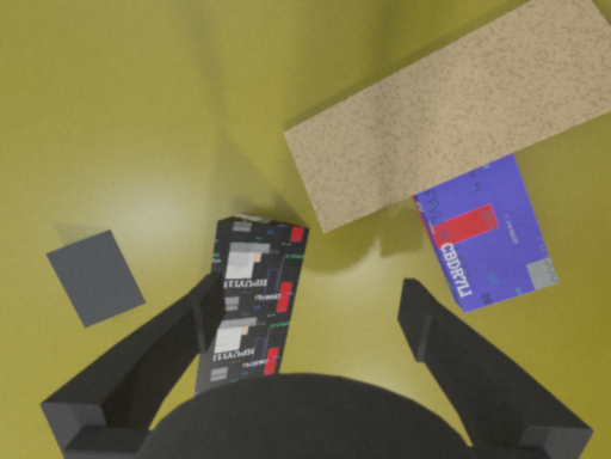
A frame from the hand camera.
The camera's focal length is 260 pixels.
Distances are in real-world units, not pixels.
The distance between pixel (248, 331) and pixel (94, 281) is 14.0 centimeters.
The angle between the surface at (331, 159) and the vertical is 73°.
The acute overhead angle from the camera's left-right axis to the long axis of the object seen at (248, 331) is 78°.
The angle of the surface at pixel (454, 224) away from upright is 90°.
